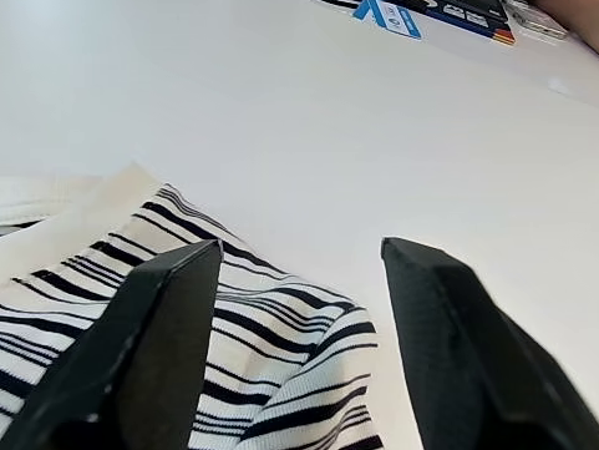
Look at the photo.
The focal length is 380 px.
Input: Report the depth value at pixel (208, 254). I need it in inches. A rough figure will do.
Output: 4 inches
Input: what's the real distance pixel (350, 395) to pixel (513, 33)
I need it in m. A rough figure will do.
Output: 0.64 meters
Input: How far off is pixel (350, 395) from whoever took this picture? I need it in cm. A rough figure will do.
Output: 12 centimeters
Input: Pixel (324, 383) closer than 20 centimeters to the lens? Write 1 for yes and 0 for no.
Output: 1
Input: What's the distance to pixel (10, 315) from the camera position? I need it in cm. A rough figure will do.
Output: 12 centimeters
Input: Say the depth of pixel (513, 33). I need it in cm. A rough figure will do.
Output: 56 centimeters
